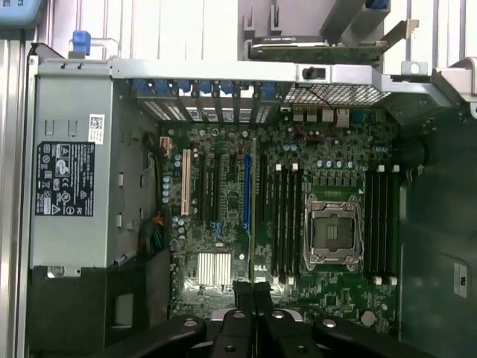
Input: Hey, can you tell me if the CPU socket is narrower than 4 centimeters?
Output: nope
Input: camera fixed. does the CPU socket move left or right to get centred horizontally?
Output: left
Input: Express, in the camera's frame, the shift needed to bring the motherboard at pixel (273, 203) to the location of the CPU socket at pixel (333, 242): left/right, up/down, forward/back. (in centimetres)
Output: right: 8.0 / down: 5.2 / back: 0.1
